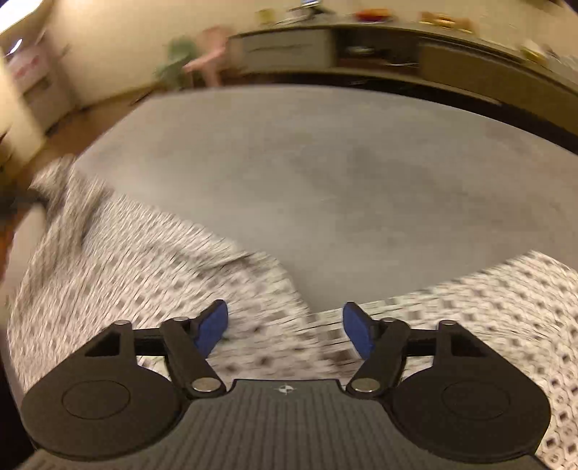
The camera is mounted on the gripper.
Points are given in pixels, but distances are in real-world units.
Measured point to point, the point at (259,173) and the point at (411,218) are 0.17 m apart.
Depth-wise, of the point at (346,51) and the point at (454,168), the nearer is the point at (454,168).
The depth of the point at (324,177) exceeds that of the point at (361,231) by 0.05 m.
